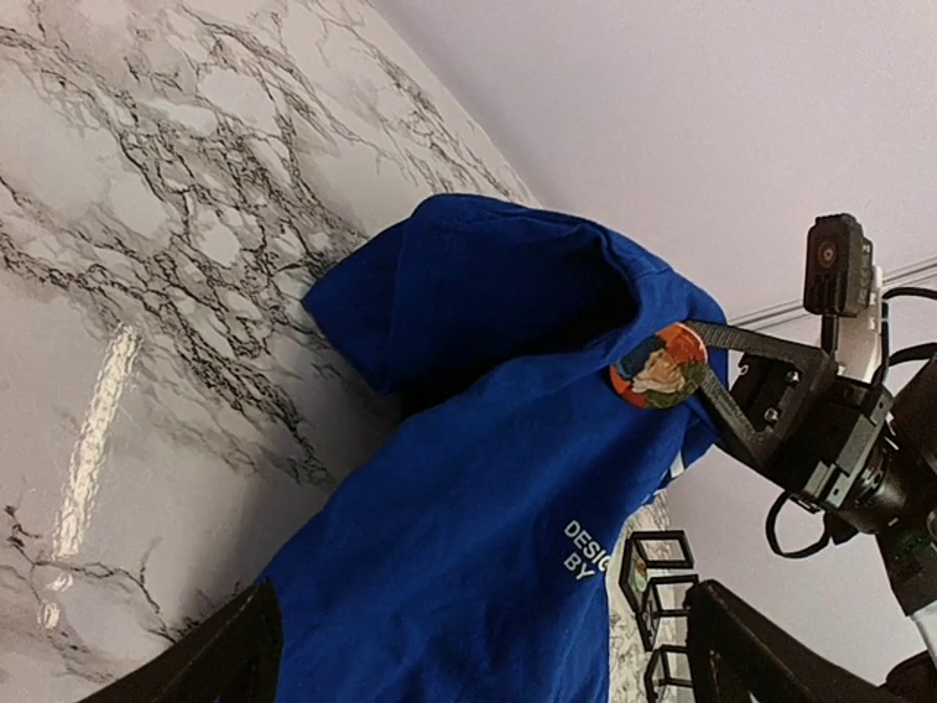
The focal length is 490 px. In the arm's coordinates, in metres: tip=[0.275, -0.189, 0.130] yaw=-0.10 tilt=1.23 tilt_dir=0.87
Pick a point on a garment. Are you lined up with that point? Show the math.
Garment: pixel (444, 579)
Going straight down, the gripper lands at: (203, 585)
Offset right in the picture ≈ 0.070 m
Offset up in the picture ≈ 0.011 m
Picture right, in the arm's axes = (cos(yaw), sin(yaw)) = (cos(-0.10), sin(-0.10)) = (0.995, -0.100)
Picture up, in the arm's axes = (-sin(yaw), cos(yaw)) = (0.100, 0.995)
Move = offset right * picture right + offset up * picture up = 0.070 * (0.995, -0.100) + 0.011 * (0.100, 0.995) = (0.071, 0.004) m
Target = tip + move = (0.275, -0.189) + (0.071, 0.004) = (0.346, -0.185) m
Distance to move = sqrt(0.071^2 + 0.004^2) = 0.071 m
Lined up (within 0.02 m)? 0.071 >= 0.02, so no
